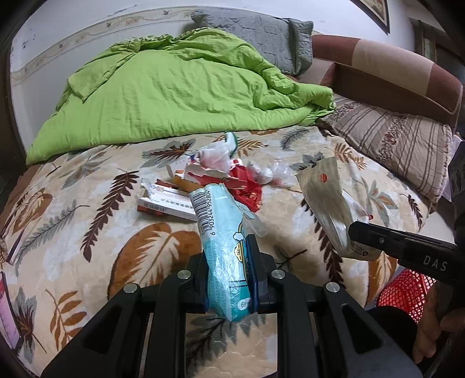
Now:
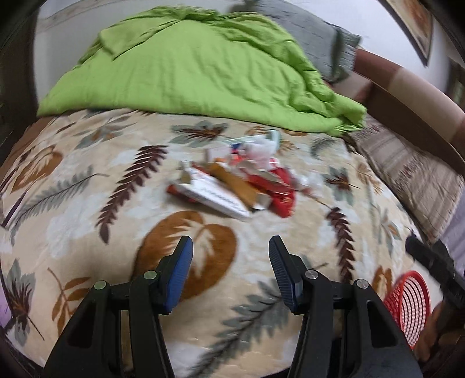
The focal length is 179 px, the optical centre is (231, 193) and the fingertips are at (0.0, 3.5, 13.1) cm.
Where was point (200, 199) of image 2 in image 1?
[162, 210]
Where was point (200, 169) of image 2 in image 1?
[165, 184]
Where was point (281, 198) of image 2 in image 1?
[245, 194]
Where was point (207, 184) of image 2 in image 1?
[167, 195]
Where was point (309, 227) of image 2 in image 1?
[282, 217]
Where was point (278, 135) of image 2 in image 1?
[232, 135]
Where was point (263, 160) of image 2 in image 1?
[219, 162]
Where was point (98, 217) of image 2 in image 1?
[82, 241]
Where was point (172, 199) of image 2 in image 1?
[143, 215]
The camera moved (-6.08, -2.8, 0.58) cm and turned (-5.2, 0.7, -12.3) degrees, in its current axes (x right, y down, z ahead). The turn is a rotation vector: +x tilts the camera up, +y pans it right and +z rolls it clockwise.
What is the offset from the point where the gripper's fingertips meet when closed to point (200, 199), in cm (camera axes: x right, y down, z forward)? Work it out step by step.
Match in image 1: (162, 210)
Lens distortion: too large to triangulate
Depth: about 23.1 cm
Right of the camera = (x - centre x) * depth / focal length = (200 - 231) * 23.1 / 179 = -4.0 cm
Down from the camera = (y - centre y) * depth / focal length = (199 - 193) * 23.1 / 179 = 0.8 cm
Offset = (right, down, depth) - fingertips = (-4.0, 0.8, 23.1) - (0.0, 3.5, 13.1) = (-4.0, -2.7, 10.0) cm
Would the fingertips close on that exact spot? no
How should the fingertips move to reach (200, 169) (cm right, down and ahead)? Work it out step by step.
Match in image 1: (165, 184)
Lens distortion: too large to triangulate
Depth: about 29.4 cm
Right of the camera: about -5.2 cm
Down from the camera: about -4.1 cm
Offset = (right, down, depth) - fingertips = (-5.2, -4.1, 29.4) - (0.0, 3.5, 13.1) = (-5.2, -7.6, 16.3) cm
Would the fingertips close on that exact spot? no
